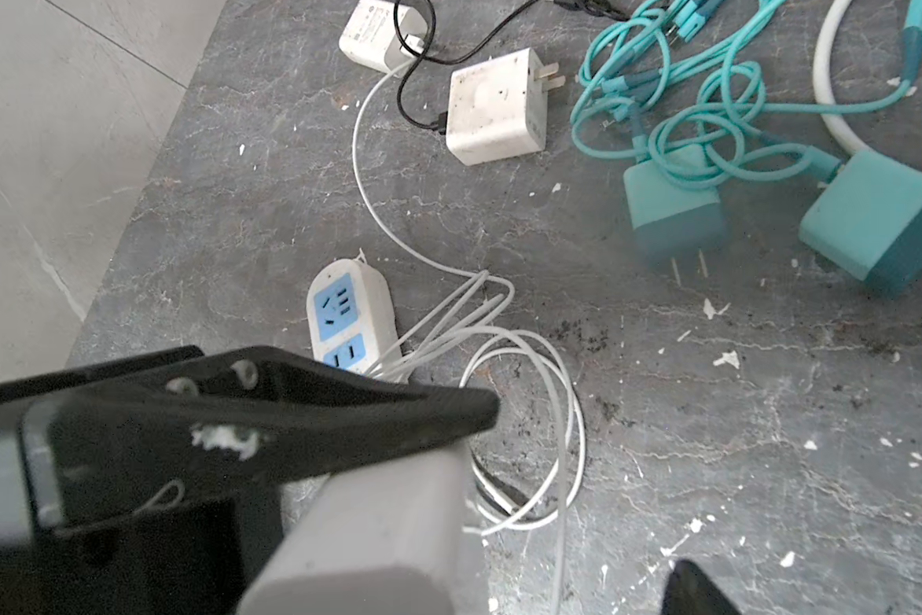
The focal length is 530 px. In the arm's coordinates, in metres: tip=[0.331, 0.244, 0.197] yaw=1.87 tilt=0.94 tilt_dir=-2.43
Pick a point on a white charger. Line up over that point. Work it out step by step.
White charger: pixel (368, 584)
Spot straight below the gripper: (481, 580)
Gap right in the image ≈ 0.003 m
Gap up in the image ≈ 0.004 m
Image right, in the arm's axes = (cos(yaw), sin(yaw)) = (cos(1.87), sin(1.87)) = (-0.295, 0.956)
Image up, in the arm's axes = (-sin(yaw), cos(yaw)) = (-0.956, -0.295)
Move = gap right × image right + gap up × image up = 0.003 × (-0.295, 0.956) + 0.004 × (-0.956, -0.295) = (-0.005, 0.002) m
New position = tip + move = (0.331, 0.244) + (-0.005, 0.002) = (0.326, 0.246) m
Distance to move = √((-0.005)² + 0.002²) = 0.005 m
Already lined up (within 0.02 m)? 0.005 < 0.02, so yes
